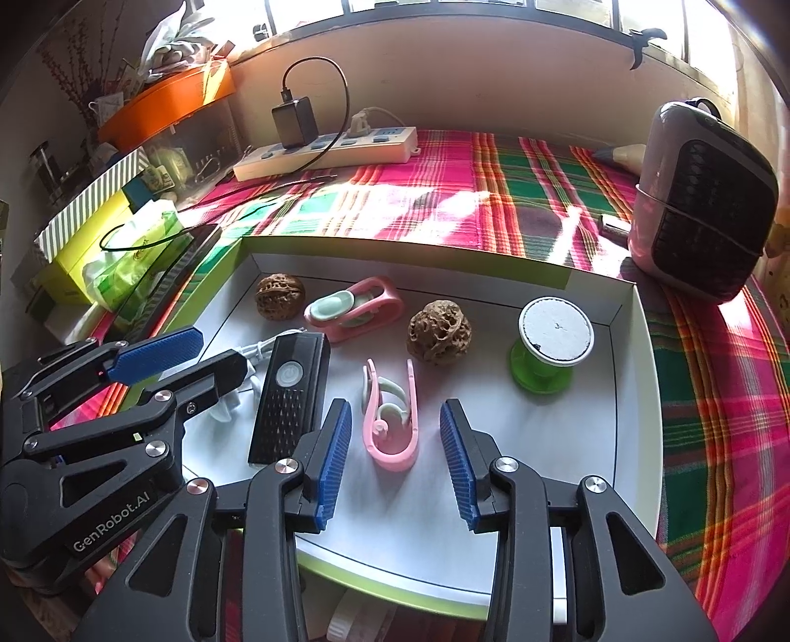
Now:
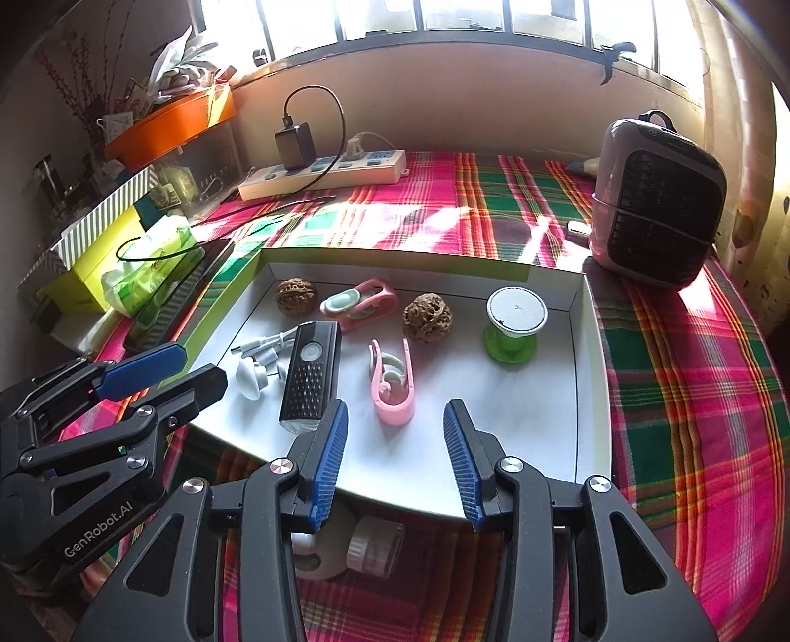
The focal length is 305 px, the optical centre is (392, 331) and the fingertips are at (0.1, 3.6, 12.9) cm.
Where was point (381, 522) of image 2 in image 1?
[369, 603]
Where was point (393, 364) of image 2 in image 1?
[394, 393]
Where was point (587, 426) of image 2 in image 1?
[629, 476]
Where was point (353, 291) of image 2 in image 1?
[346, 293]
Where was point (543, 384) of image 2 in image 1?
[579, 421]
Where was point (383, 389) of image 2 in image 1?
[378, 430]
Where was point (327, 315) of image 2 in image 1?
[313, 323]
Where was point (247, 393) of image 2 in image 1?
[217, 414]
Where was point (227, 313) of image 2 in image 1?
[200, 314]
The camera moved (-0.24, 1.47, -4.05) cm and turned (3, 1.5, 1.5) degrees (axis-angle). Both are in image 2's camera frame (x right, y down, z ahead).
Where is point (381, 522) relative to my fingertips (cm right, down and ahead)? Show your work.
Match in image 1: (369, 603)
Lens distortion: too large to triangulate
Depth: about 10.6 cm
Right of the camera: about -0.5 cm
Down from the camera: about 7.8 cm
Offset = (right, down, depth) - fingertips = (-0.5, 7.8, 10.6) - (0.1, 3.6, 12.9) = (-0.6, 4.2, -2.3) cm
Would closing now pinch that exact spot? no
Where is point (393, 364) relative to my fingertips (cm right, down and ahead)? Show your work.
Match in image 1: (394, 393)
Lens distortion: small
With the camera's turn undone = (394, 393) rotated by (-3, -1.5, -1.5) degrees = (388, 410)
Shift in y = 410 - 364 = 46 px
Pixels from centre = 410 - 331 = 79 px
Depth = (focal length * move down - pixels from centre * move ahead) / shift = (305 * 1.47 - 79 * (-4.05)) / 46 = (448.35 - (-319.95)) / 46 = 768.3 / 46 = 16.7 cm
Right of the camera = (x - centre x) * depth / focal length = (393 - 392) * 16.7 / 305 = 0.1 cm
Down from the camera = (y - centre y) * depth / focal length = (364 - 331) * 16.7 / 305 = 1.8 cm
Offset = (right, down, depth) - fingertips = (0.1, 1.8, 16.7) - (0.1, 3.6, 12.9) = (0.0, -1.8, 3.8) cm
Would closing now pinch that exact spot? no
